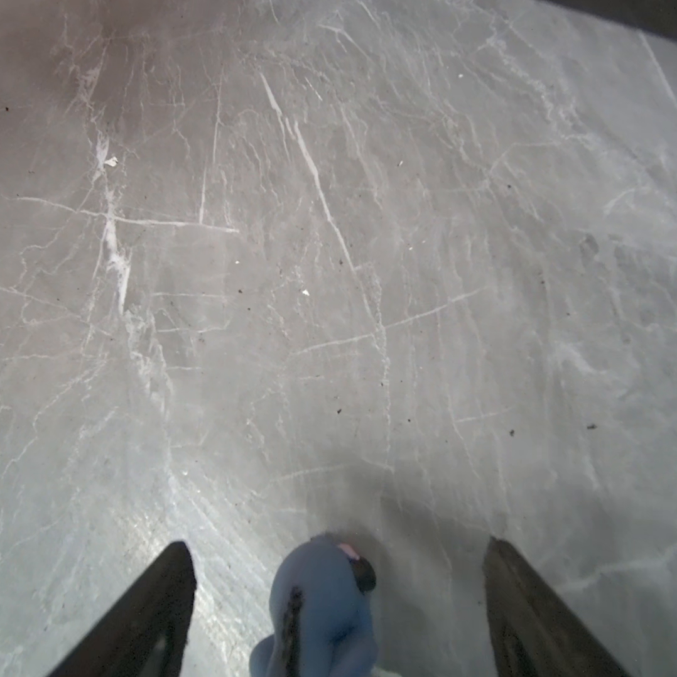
how much left or right till im lined up with the blue toy at (315, 659)
6 millimetres left.
For the blue toy at (315, 659), give the up-or-down offset from the gripper's boresight in the wrist image.
29 millimetres down.
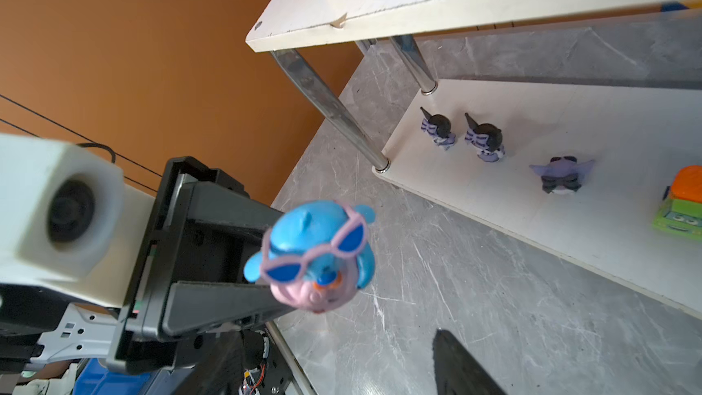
how much left or right till im lined up with the blue toy at (314, 240)
8 millimetres left.
For the blue toy at (314, 240), give the up-or-down offset from the gripper's boresight in the wrist image.
36 millimetres up.
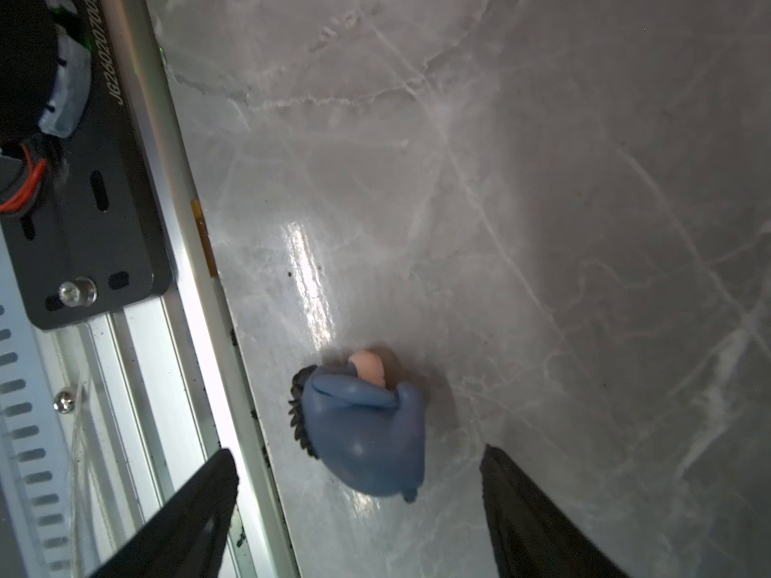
For the blue toy at (357, 424), give the up-or-down offset from the gripper's boresight in the wrist image.
4 millimetres up.
